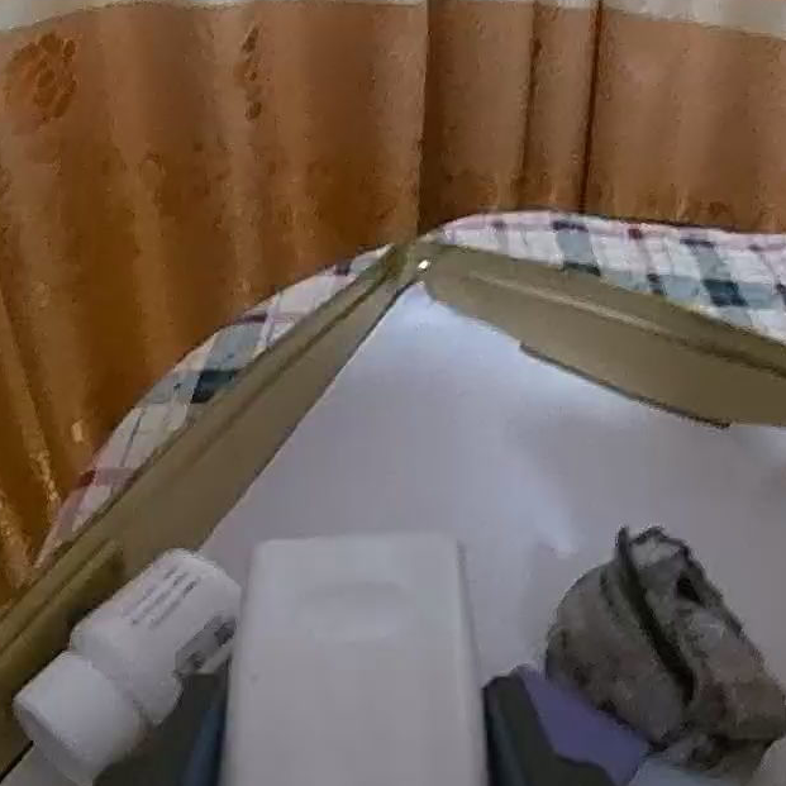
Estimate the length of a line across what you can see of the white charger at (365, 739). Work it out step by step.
True size ~ 3.6 cm
Edge pixels: (225, 739), (484, 739)
Apparent size = 484 - 225 = 259 px
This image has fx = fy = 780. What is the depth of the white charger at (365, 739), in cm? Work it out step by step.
Distance from the camera = focal length * true size / apparent size = 780 * 3.6 / 259 = 10.8 cm
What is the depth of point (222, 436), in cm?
21.7
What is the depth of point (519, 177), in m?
0.583
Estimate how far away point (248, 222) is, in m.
0.595
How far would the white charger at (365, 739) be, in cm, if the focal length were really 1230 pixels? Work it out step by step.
Distance from the camera = focal length * true size / apparent size = 1230 * 3.6 / 259 = 17.1 cm
